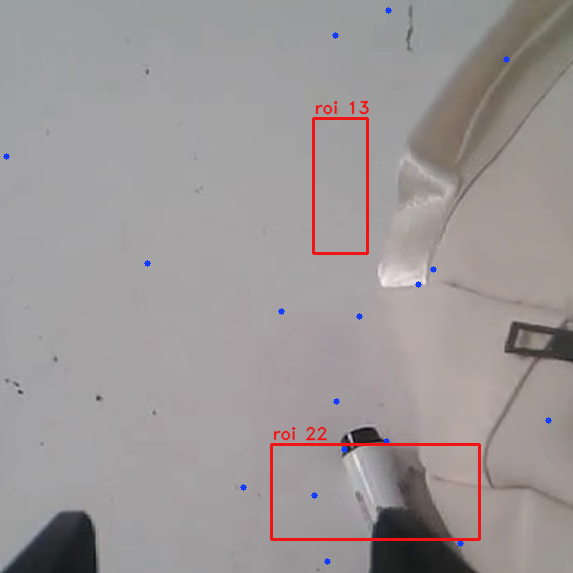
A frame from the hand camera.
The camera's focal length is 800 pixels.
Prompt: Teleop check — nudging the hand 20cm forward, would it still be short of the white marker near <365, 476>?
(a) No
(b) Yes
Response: (a) No

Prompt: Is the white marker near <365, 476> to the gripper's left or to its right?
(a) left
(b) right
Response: (b) right

